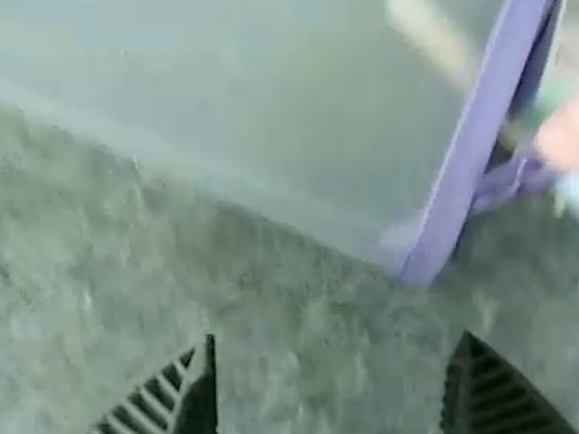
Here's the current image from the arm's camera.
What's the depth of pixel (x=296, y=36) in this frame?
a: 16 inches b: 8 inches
b
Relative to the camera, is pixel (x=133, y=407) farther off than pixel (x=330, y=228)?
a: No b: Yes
a
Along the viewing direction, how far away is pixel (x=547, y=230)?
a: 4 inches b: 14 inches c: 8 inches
c
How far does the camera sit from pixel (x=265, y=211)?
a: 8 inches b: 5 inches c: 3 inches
a
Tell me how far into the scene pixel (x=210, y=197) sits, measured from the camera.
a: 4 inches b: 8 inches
b
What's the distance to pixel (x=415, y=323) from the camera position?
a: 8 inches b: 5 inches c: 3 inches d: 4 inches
a
